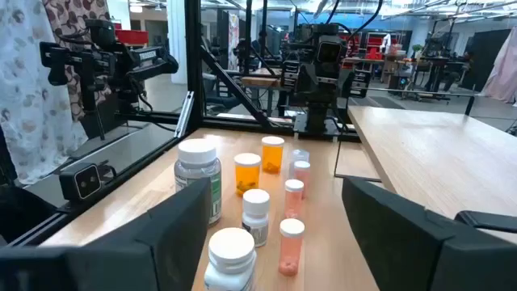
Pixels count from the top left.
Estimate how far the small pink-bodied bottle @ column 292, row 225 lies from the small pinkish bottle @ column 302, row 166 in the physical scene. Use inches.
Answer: 6.3 inches
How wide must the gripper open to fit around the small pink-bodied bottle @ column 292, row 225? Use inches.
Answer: 0.8 inches
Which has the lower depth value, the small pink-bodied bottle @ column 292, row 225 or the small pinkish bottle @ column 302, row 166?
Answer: the small pink-bodied bottle
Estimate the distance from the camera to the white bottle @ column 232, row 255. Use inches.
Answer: 8.1 inches
